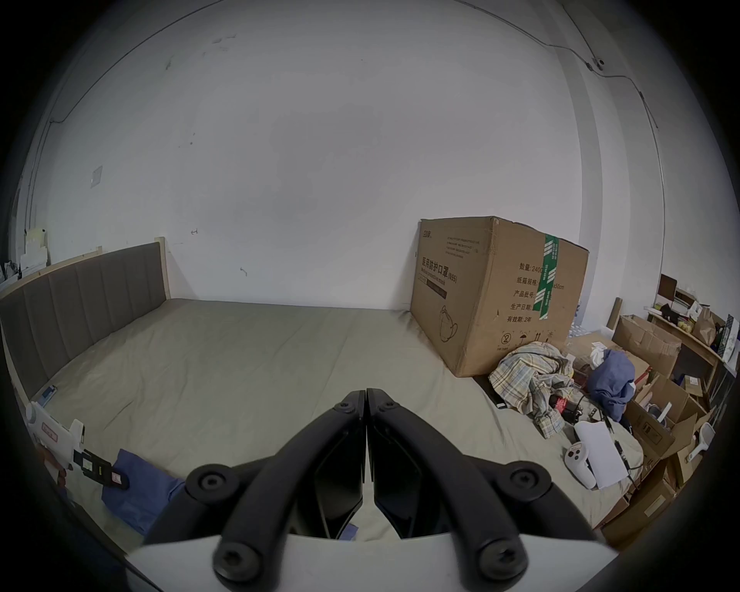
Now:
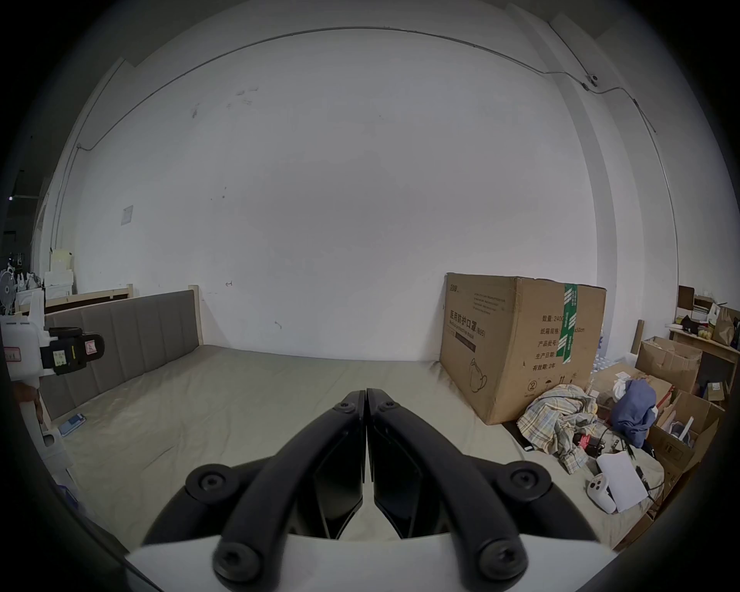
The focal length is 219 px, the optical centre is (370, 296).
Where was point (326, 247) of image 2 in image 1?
[294, 188]
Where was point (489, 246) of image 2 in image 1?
[467, 197]
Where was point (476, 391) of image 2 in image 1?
[445, 340]
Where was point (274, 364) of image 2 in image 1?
[239, 312]
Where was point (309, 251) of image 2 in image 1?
[276, 193]
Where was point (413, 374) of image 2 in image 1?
[381, 321]
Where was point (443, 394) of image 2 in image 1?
[411, 343]
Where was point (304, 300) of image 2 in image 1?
[270, 244]
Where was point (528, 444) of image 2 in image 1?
[501, 401]
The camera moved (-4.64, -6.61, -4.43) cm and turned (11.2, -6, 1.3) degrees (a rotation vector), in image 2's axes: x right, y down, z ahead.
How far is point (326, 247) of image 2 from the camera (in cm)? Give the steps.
In image 1: (294, 188)
Lens distortion: too large to triangulate
Depth ≈ 112.5 cm
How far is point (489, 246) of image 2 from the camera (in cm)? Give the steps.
In image 1: (467, 197)
Lens distortion: too large to triangulate
Depth ≈ 112.2 cm
